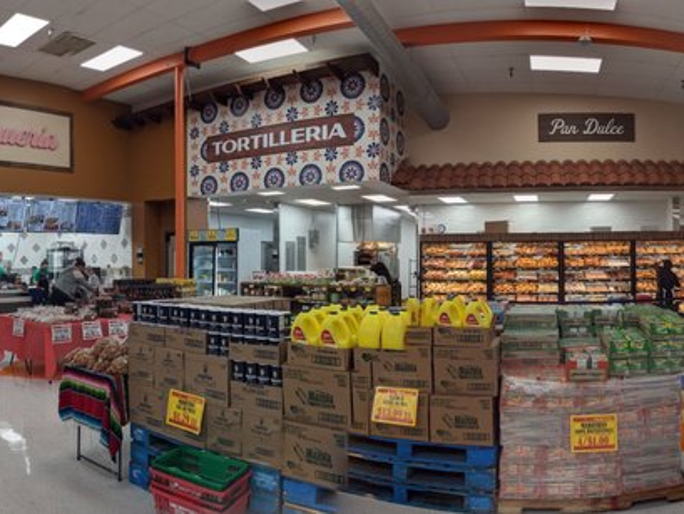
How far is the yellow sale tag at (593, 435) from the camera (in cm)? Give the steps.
Opposite edges: (569, 433), (618, 433)
True size ≈ 28.0 cm
Apparent size = 618 − 569 = 49 px
Focal length ≈ 600 px
Distance from the camera = focal length × true size / apparent size = 600 × 28.0 / 49 = 342.9 cm
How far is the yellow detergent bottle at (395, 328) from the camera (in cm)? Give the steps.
Opposite edges: (401, 312), (394, 350)
True size ≈ 21.4 cm
Apparent size = √((401 − 394)² + (350 − 312)²) = 39 px
Distance from the camera = focal length × true size / apparent size = 600 × 21.4 / 39 = 329.2 cm
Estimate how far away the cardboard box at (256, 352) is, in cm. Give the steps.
Opposite edges: (228, 352), (285, 353)
True size ≈ 32.1 cm
Apparent size = √((285 − 228)² + (353 − 352)²) = 57 px
Distance from the camera = focal length × true size / apparent size = 600 × 32.1 / 57 = 337.9 cm
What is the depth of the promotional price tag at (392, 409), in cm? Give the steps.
Opposite edges: (371, 406), (418, 406)
True size ≈ 25.2 cm
Apparent size = 418 − 371 = 47 px
Distance from the camera = focal length × true size / apparent size = 600 × 25.2 / 47 = 321.7 cm
